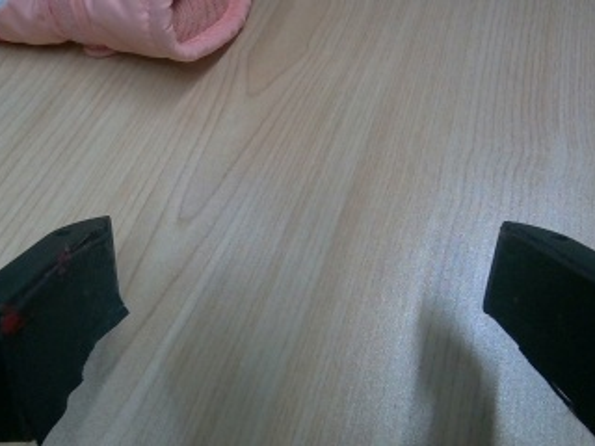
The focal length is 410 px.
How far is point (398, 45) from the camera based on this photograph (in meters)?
0.17

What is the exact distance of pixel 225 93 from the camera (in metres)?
0.16

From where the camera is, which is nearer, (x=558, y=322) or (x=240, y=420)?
(x=558, y=322)

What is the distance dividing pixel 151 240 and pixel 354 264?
63 mm

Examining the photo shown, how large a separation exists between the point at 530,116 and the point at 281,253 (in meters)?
0.10

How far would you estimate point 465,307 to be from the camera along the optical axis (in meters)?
0.11

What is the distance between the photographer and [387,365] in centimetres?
10.6

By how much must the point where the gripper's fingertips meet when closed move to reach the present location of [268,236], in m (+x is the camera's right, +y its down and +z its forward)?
(-0.009, -0.003, 0.011)

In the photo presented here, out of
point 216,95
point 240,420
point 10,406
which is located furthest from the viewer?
point 216,95

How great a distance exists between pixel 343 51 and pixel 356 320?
0.364 ft

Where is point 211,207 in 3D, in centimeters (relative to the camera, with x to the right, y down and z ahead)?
(-2.8, -0.5, 13.1)

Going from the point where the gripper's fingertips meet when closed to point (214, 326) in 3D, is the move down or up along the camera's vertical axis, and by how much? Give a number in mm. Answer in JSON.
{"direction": "down", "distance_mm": 21}

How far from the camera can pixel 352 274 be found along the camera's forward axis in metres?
0.12

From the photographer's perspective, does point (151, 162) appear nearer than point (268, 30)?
Yes

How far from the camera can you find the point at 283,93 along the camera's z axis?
0.15m

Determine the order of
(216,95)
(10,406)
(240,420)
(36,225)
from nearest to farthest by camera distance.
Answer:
1. (10,406)
2. (240,420)
3. (36,225)
4. (216,95)

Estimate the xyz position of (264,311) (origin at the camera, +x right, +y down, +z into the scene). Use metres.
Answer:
(-0.009, 0.025, 0.113)

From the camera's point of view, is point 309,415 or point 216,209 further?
point 216,209

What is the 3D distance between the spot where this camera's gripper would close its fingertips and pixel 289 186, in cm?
2.8

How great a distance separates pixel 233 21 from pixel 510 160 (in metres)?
0.12

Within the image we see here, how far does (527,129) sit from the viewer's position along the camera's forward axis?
14.3cm

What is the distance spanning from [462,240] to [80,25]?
160 millimetres

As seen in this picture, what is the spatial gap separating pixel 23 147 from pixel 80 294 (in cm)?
10.3

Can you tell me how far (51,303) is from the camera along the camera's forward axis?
66mm

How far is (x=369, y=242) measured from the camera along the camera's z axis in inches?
4.84

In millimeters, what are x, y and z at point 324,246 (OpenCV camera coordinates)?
(8, 7, 123)

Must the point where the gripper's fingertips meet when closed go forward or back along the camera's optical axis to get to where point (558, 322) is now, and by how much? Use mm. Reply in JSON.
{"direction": "back", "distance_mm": 38}
